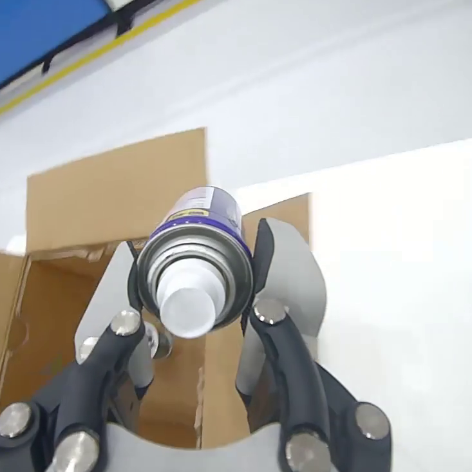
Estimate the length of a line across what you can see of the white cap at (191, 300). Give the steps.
Real span ≈ 2.2 cm
Endpoints: (191, 258), (191, 338)
Apparent span = 338 - 258 = 80 px
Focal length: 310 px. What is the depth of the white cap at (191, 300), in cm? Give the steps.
Depth = focal length * real span / apparent span = 310 * 2.2 / 80 = 8.5 cm
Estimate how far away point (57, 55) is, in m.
2.349
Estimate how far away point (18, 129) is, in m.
2.139
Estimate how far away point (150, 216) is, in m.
0.365
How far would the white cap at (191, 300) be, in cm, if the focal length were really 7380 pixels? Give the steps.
Depth = focal length * real span / apparent span = 7380 * 2.2 / 80 = 203.0 cm
